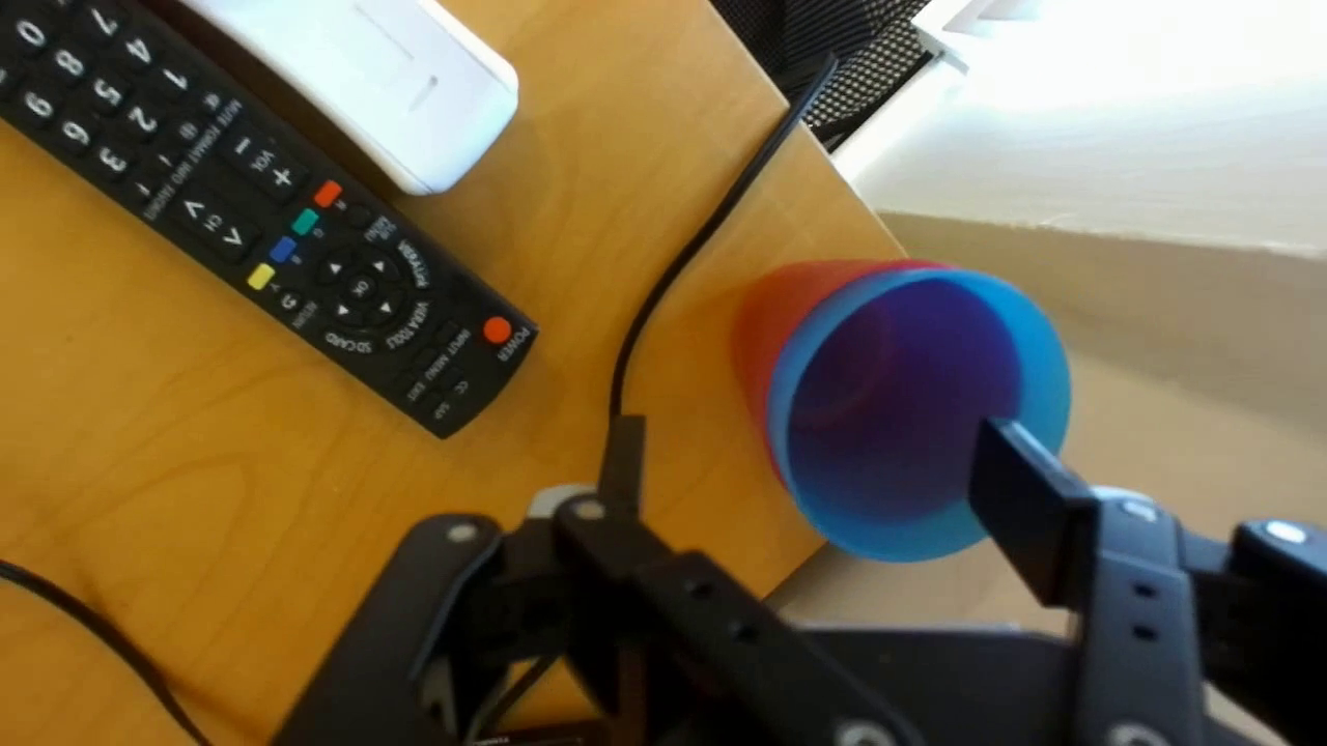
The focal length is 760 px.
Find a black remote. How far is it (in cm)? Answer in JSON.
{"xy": [117, 96], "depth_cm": 20.7}
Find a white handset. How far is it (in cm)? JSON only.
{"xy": [385, 60], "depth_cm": 21.5}
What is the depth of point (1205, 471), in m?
0.237
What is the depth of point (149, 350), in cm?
25.2
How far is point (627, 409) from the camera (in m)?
0.282
